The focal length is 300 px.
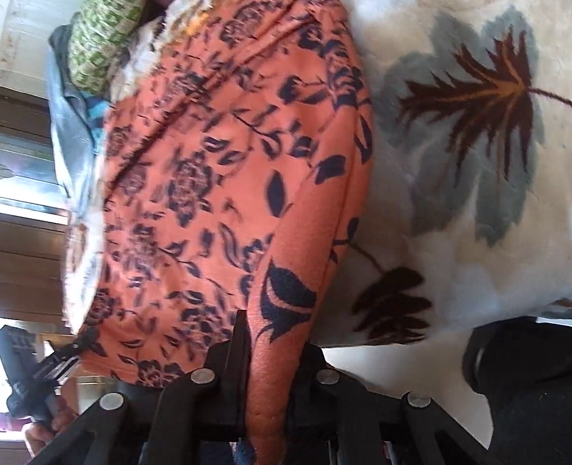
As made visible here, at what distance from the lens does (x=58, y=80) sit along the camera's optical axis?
0.573 metres

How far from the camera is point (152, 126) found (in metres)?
0.365

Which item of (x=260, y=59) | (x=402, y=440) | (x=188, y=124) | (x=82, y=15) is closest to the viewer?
(x=402, y=440)

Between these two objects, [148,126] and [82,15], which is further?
[82,15]

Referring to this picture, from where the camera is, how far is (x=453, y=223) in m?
0.147

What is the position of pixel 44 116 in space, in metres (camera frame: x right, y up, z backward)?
(-1.126, 0.569, -0.980)

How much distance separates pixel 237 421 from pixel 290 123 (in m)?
0.202

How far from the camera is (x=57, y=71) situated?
0.568m

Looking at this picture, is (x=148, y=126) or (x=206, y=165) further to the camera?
(x=148, y=126)

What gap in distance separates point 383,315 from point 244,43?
302 millimetres

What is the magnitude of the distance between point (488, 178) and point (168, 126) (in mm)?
362

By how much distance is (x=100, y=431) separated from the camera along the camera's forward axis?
1.91 inches

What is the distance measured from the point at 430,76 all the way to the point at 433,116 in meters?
0.028

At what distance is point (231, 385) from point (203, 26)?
456mm

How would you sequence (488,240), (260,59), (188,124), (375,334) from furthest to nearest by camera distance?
(188,124), (260,59), (375,334), (488,240)

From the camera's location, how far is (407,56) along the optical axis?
150 mm

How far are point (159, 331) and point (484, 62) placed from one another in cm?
37.2

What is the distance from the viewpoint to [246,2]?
298mm

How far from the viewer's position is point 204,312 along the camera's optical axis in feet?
0.816

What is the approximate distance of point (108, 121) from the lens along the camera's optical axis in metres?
0.458

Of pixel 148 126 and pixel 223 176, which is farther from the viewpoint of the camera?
pixel 148 126

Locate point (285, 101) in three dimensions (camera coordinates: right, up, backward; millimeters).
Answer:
(1, 106, -224)

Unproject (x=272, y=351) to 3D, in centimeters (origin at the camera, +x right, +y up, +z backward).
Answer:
(-0.4, -3.5, -8.3)
